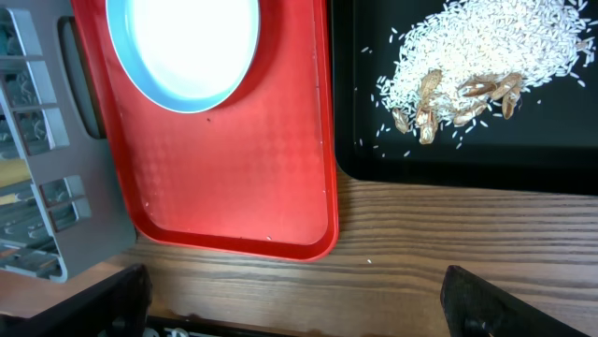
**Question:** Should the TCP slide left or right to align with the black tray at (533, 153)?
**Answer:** right

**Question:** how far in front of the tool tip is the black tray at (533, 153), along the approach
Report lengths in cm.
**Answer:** 16.0

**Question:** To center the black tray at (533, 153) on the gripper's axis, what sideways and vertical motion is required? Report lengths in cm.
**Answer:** 19.4 right, then 2.1 down

